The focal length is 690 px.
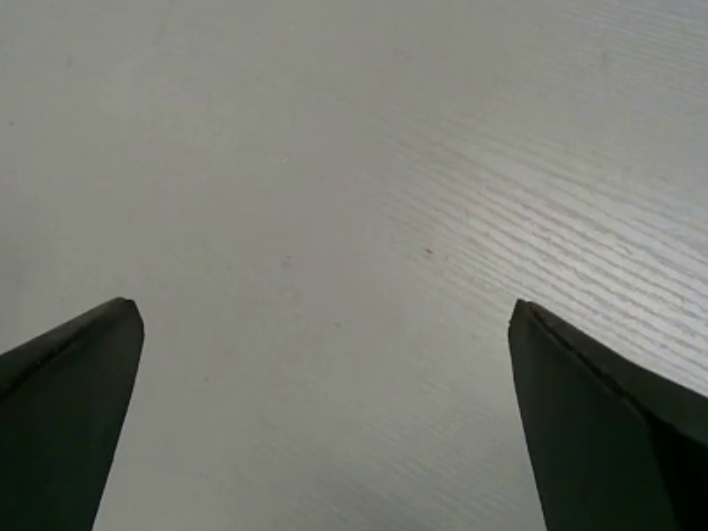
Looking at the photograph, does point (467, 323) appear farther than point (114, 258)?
No

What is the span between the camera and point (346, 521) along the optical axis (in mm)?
295

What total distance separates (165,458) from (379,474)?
0.107m

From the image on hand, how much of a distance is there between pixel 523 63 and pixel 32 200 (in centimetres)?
28.2

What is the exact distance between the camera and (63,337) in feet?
0.384

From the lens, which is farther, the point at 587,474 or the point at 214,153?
the point at 214,153

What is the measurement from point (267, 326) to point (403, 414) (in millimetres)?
78

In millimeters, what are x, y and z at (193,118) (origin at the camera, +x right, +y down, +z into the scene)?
(-87, -80, 368)

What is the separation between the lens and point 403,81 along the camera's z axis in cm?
33.0

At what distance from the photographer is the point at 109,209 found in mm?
374

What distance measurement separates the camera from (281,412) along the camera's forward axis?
0.316m

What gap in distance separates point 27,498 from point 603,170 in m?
0.254

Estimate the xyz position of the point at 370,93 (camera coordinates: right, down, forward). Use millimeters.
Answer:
(8, -84, 335)

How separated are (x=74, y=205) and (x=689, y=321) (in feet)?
1.033

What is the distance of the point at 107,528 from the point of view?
333 millimetres

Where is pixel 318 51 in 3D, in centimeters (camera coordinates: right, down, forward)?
(-1.8, -11.0, 35.0)

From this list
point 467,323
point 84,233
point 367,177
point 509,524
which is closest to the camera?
point 509,524

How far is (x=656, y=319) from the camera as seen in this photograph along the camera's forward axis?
0.887 feet

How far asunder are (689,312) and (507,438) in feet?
0.285

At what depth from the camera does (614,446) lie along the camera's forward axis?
0.094 m

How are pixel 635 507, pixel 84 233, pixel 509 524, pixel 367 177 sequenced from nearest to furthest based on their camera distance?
pixel 635 507 → pixel 509 524 → pixel 367 177 → pixel 84 233

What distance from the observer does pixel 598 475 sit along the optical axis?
0.100m

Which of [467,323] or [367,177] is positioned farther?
[367,177]
